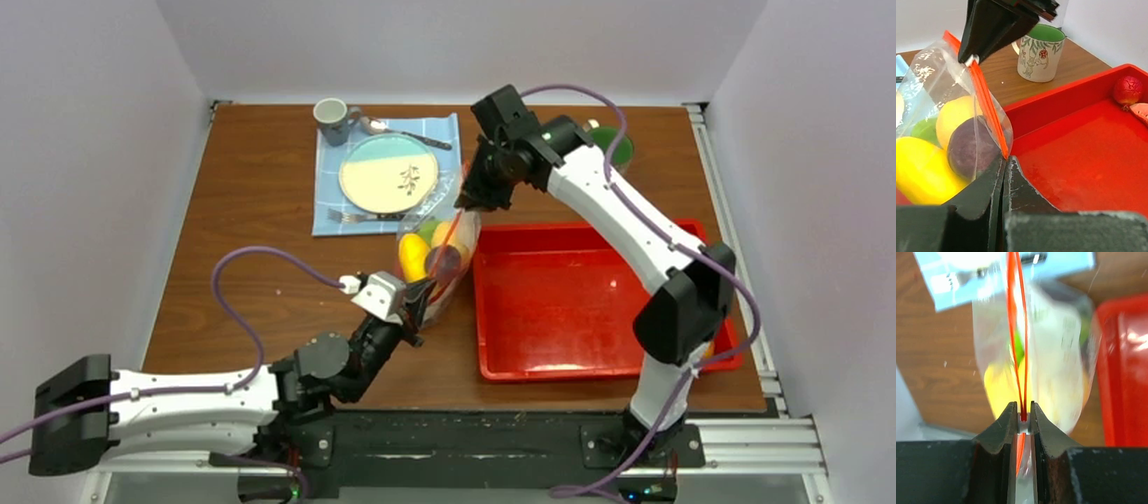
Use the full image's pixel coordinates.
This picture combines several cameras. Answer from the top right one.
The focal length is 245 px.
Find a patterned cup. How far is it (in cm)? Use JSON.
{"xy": [1040, 51], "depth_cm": 55.5}
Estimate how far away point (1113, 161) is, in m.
0.450
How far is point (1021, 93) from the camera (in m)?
0.570
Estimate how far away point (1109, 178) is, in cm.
42.0
